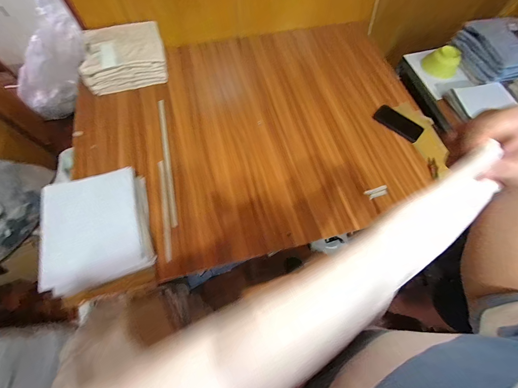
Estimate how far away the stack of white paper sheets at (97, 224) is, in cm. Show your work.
Endpoints: (94, 175), (94, 287)
Actual size: about 29.1 cm
Size in pixels = 287 - 175 = 112 px
Focal length: about 220 px
Distance = focal length * actual size / size in pixels = 220 * 29.1 / 112 = 57.2 cm
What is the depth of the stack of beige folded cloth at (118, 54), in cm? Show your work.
Endpoints: (79, 69), (165, 55)
Actual size: about 31.8 cm
Size in pixels = sqrt((165 - 79)^2 + (69 - 55)^2) = 87 px
Distance = focal length * actual size / size in pixels = 220 * 31.8 / 87 = 80.4 cm
